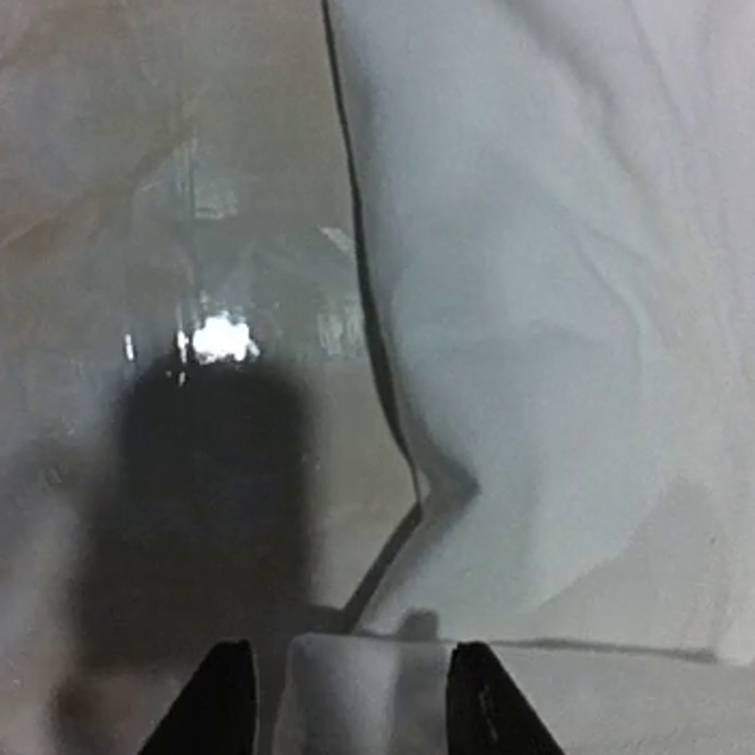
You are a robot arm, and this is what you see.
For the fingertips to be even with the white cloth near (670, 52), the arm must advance 0.09 metres.
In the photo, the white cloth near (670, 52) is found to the right of the gripper.
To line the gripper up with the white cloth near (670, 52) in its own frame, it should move 0.07 metres right and 0.08 metres up.
